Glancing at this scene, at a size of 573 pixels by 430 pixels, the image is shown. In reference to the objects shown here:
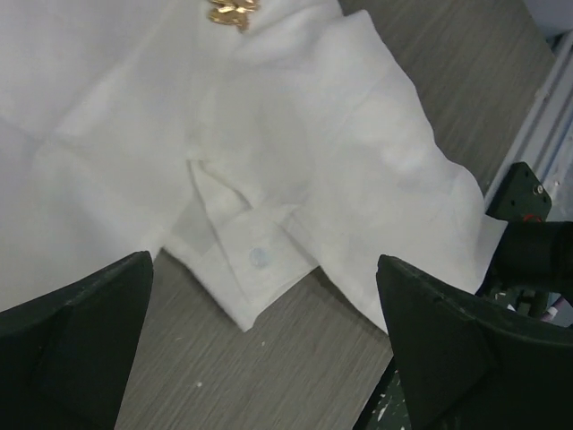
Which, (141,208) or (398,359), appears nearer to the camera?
(398,359)

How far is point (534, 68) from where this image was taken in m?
0.446

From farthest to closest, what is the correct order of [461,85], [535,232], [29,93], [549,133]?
[549,133], [461,85], [535,232], [29,93]

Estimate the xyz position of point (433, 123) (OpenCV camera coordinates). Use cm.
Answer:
(13.5, -8.4, 36.0)

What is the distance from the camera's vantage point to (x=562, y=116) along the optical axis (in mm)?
465

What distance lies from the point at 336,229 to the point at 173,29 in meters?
0.172

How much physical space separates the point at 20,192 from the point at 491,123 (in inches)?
16.25

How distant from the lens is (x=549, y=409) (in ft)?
0.202

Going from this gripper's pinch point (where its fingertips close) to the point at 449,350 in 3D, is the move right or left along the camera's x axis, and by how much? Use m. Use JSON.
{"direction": "right", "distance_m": 0.048}

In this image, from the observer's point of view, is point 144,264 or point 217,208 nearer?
point 144,264

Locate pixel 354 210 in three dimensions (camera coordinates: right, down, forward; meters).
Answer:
(0.050, -0.004, 0.291)

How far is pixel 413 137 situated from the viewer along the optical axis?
1.083ft

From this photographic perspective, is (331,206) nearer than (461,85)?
Yes

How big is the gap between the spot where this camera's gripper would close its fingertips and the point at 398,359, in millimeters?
58

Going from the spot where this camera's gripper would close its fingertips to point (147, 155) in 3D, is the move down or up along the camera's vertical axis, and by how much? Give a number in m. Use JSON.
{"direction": "up", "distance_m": 0.054}

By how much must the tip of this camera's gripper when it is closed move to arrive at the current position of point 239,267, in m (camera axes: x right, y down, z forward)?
(-0.022, 0.016, 0.106)

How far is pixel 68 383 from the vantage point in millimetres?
86

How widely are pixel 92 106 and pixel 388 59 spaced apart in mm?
235

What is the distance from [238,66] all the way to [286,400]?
23.4cm

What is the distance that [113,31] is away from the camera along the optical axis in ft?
0.720

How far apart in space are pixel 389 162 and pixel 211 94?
151 millimetres

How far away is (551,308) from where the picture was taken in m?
0.418

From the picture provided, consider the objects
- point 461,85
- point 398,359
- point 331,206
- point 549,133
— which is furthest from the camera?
point 549,133

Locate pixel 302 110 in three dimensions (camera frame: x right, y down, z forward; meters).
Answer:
(0.011, -0.075, 0.280)

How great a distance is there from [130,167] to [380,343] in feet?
0.765

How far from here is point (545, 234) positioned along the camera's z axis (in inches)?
13.08

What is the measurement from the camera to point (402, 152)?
32.2cm
